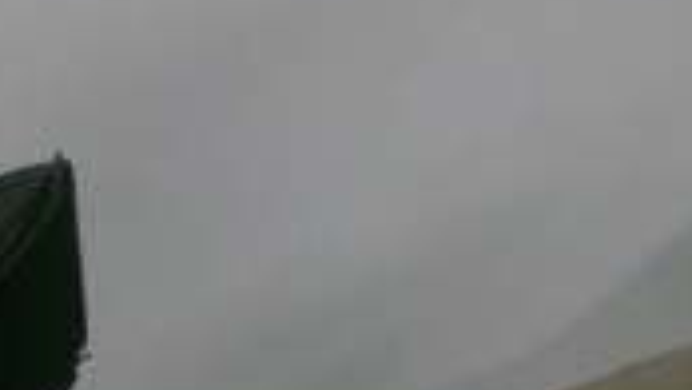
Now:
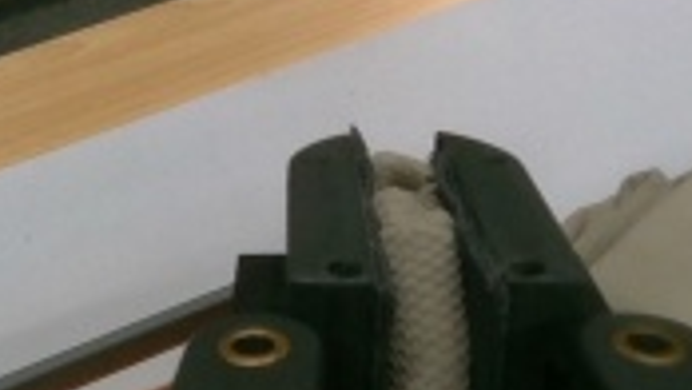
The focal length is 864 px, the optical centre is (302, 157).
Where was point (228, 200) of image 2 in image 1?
out of view
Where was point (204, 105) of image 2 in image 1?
out of view
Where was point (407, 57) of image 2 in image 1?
out of view
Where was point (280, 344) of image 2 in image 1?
on the gripper
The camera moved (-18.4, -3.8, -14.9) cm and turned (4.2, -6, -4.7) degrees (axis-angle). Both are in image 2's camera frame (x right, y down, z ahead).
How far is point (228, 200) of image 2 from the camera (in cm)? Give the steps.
Match in image 1: out of view, so can't triangulate
Depth by eye ≈ 37.2 cm
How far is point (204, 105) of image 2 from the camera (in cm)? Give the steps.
Match in image 1: out of view, so can't triangulate
Depth by eye ≈ 40.7 cm
